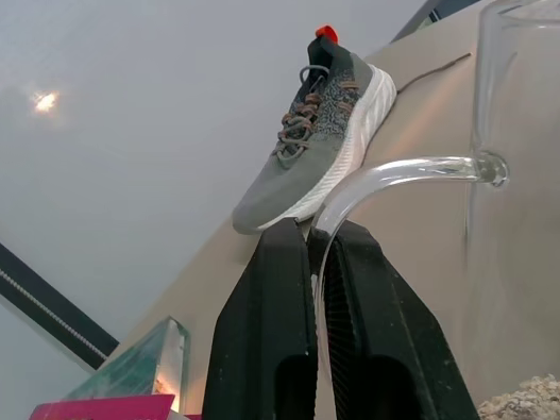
1. The surface at (291, 153) or the handle at (402, 178): which one is farther away from the camera?
That's the surface at (291, 153).
2. Checking: how far is the surface at (530, 387) from my camera right now?
The surface at (530, 387) sits about 5.5 inches away.
3. Is the surface at (490, 417) in front of the surface at (37, 419), as seen from the camera? Write 1 for yes and 0 for no.
1
4. Looking at this photo, what's the depth of the surface at (297, 253)?
Close to 3.0 inches.
5. Is it the surface at (356, 307) or the surface at (90, 96) that's closer to the camera?
Pretty sure it's the surface at (356, 307).
